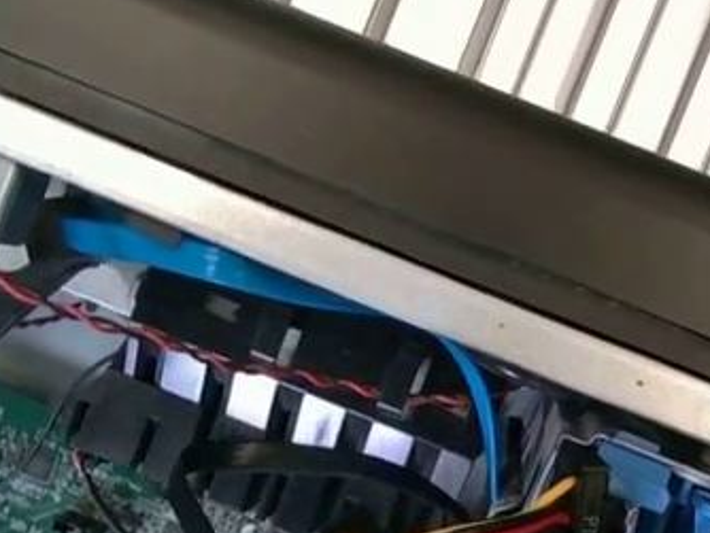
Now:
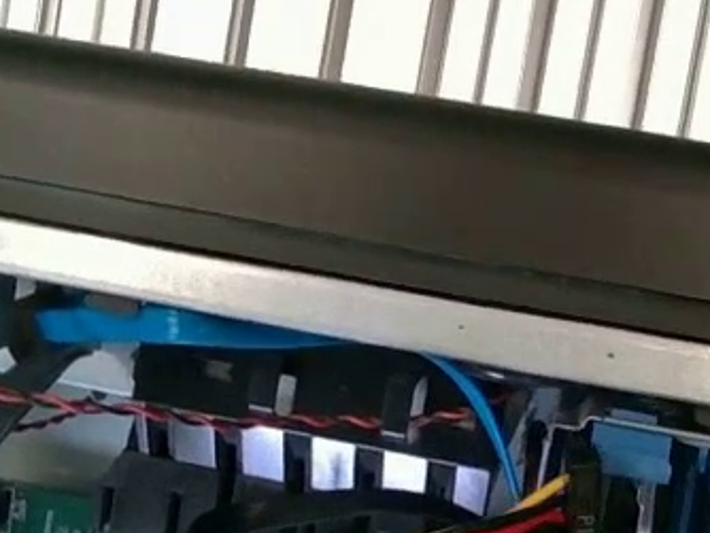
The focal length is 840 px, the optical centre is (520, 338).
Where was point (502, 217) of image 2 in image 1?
[566, 230]
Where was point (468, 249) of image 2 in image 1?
[527, 254]
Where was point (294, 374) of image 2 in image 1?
[300, 329]
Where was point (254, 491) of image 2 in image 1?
[231, 432]
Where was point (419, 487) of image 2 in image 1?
[400, 461]
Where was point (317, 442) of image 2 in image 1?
[309, 399]
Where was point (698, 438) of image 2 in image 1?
[692, 473]
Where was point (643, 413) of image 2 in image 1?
[647, 439]
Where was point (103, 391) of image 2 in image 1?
[96, 303]
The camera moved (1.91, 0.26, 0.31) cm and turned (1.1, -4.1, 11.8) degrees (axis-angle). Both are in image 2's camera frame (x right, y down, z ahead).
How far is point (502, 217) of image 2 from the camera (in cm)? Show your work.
Same point in image 1: (566, 230)
Lens distortion: small
With the camera's turn undone = (566, 230) rotated by (-1.1, 4.1, -11.8) degrees = (604, 232)
Disparity in x = 604 - 502 = 102 px
Pixels from centre = 604 - 520 = 84 px
Depth = (focal length × move right - pixels from centre × move ahead) / disparity = (840 × 1.91 - 84 × 0.31) / 102 = (1604.4 - 26.04) / 102 = 1578.36 / 102 = 15.5 cm
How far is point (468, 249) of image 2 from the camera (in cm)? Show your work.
Same point in image 1: (527, 254)
Lens distortion: small
With the camera's turn undone = (527, 254) rotated by (-1.1, 4.1, -11.8) degrees = (571, 264)
Disparity in x = 571 - 468 = 103 px
Pixels from centre = 571 - 520 = 51 px
Depth = (focal length × move right - pixels from centre × move ahead) / disparity = (840 × 1.91 - 51 × 0.31) / 103 = (1604.4 - 15.81) / 103 = 1588.59 / 103 = 15.4 cm
